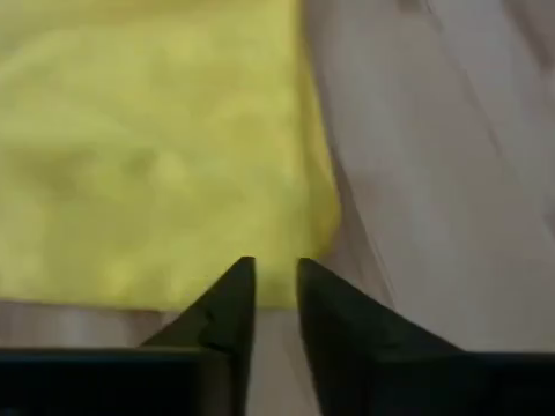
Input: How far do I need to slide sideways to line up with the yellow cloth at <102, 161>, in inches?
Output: 3.0 inches to the left.
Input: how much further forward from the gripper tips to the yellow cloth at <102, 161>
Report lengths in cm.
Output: 7.3 centimetres.
